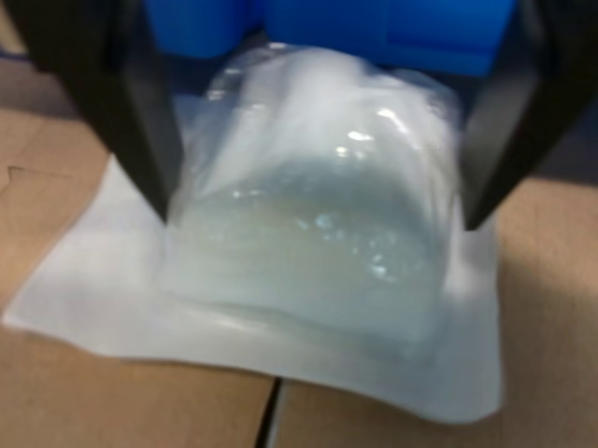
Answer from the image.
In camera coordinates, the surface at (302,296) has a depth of ten centimetres.
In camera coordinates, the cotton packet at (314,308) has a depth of ten centimetres.
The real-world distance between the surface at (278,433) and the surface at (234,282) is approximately three centimetres.
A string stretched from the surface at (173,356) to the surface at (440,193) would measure six centimetres.
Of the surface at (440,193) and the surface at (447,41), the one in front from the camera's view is the surface at (440,193).
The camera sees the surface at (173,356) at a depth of ten centimetres.
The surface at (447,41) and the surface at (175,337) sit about nine centimetres from each other.
